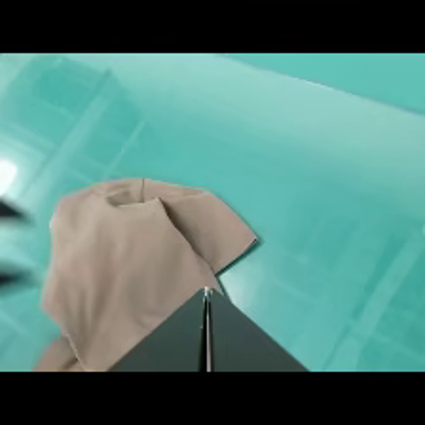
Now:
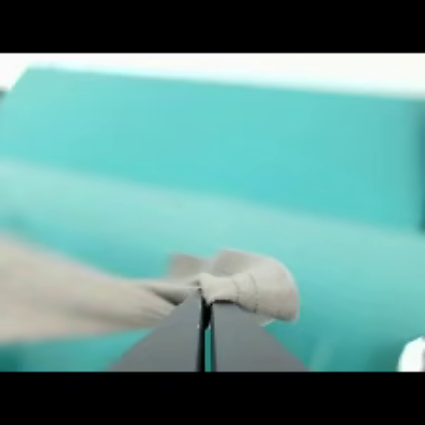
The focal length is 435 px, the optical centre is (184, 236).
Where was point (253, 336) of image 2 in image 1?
on the gripper
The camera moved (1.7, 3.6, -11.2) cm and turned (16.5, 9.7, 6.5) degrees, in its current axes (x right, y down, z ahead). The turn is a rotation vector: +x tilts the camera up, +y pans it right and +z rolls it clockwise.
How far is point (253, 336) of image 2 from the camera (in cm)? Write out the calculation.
In image 1: it moves with the camera, so can't triangulate
Depth ≈ 12.7 cm
